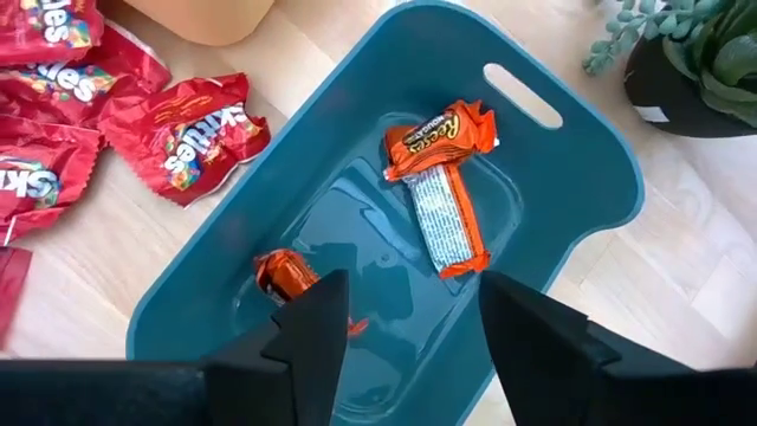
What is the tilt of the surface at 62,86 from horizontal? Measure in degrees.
~14 deg
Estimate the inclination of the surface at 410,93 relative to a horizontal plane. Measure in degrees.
~76 deg
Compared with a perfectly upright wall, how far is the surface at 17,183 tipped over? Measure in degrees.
~80 deg
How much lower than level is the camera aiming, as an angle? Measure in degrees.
~79 deg
